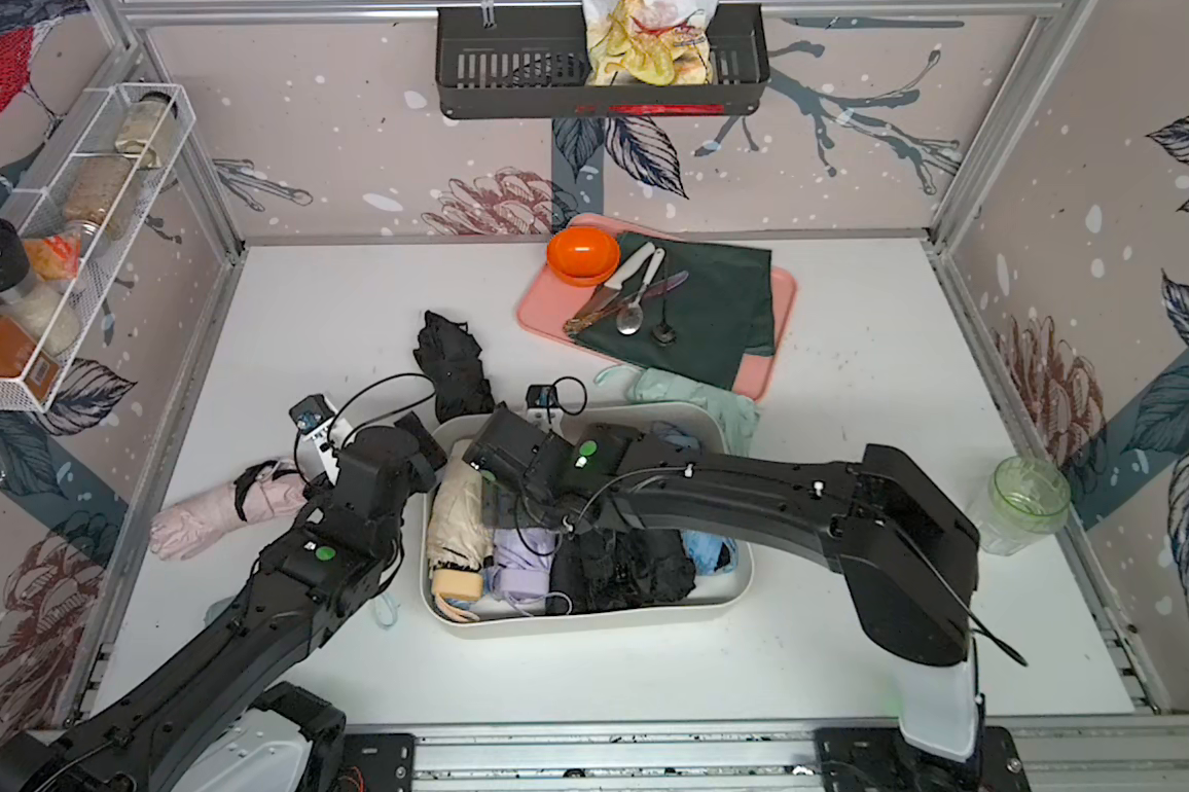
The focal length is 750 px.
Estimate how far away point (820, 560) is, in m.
0.491
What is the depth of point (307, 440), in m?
0.731
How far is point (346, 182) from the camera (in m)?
1.203
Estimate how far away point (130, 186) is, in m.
0.802
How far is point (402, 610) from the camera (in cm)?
85.7
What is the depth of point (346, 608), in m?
0.597
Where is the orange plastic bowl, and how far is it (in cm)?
(579, 255), 116.6 cm
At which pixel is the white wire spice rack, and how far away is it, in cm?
(81, 221), 76.5 cm
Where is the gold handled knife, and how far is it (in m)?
(604, 295), 1.156 m
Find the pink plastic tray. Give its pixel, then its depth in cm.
(616, 230), 122.9 cm
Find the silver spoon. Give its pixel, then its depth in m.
(631, 318), 1.121 m
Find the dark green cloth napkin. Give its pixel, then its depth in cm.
(695, 310), 111.9 cm
